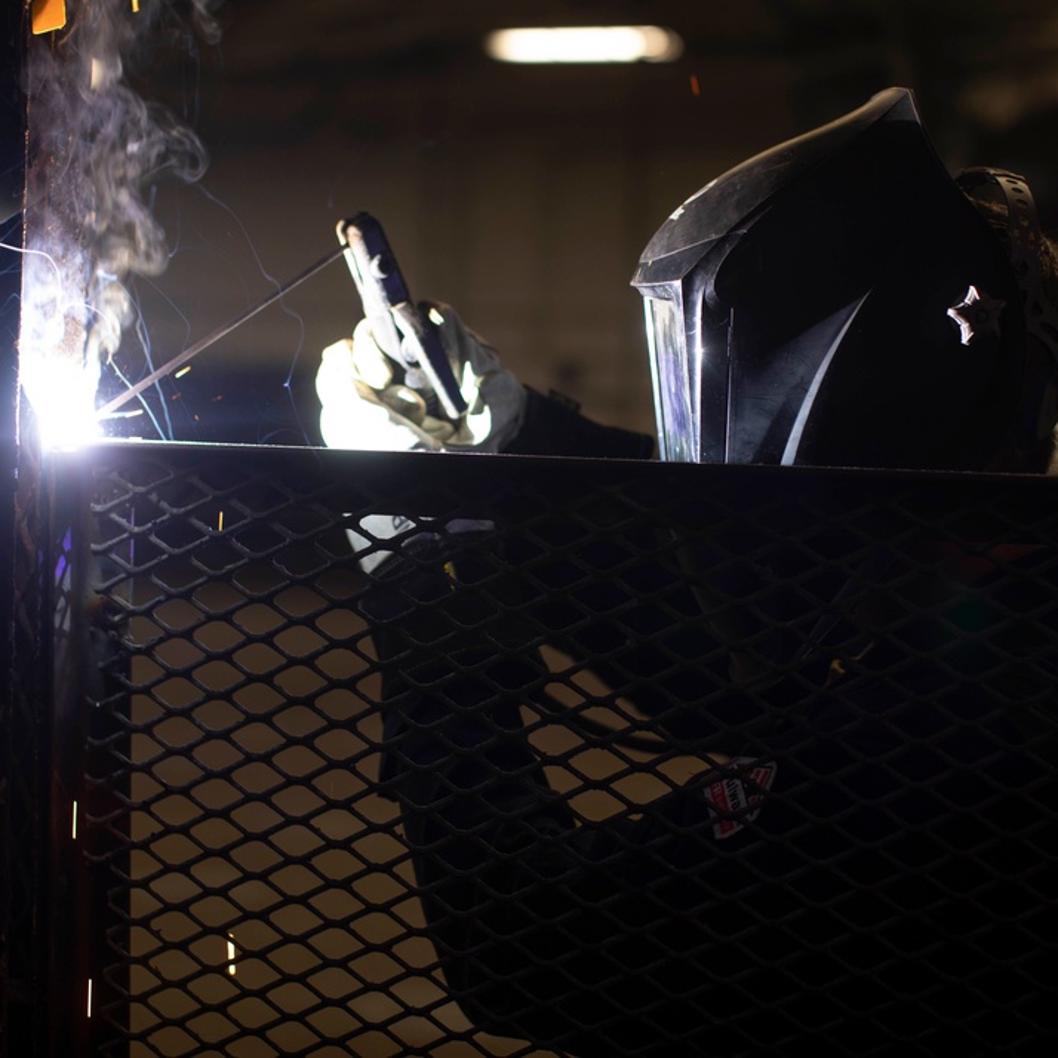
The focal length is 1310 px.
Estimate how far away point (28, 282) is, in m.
0.753
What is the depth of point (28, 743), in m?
0.758
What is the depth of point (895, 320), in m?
0.899
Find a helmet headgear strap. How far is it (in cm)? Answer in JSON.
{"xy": [1036, 303], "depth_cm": 91.7}
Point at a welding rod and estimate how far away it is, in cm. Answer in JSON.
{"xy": [218, 335], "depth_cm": 93.8}
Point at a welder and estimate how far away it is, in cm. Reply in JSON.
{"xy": [836, 719], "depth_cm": 80.7}
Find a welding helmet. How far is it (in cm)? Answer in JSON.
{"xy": [854, 307], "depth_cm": 90.4}
